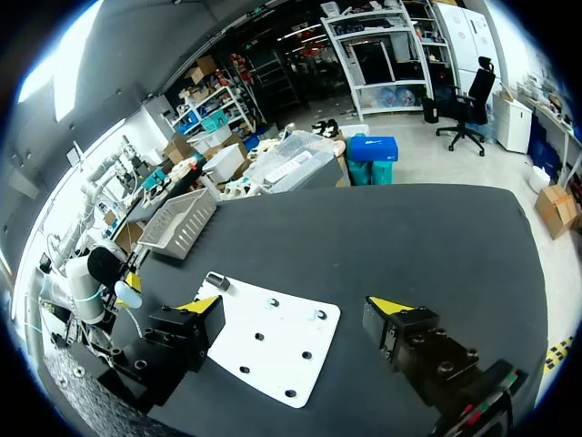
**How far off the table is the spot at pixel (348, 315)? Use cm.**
It's 0.0 cm up.

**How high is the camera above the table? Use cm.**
The camera is at 26.3 cm.

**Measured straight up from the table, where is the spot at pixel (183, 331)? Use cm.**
It's 21.3 cm up.

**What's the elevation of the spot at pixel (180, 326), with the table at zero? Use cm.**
It's 21.5 cm up.

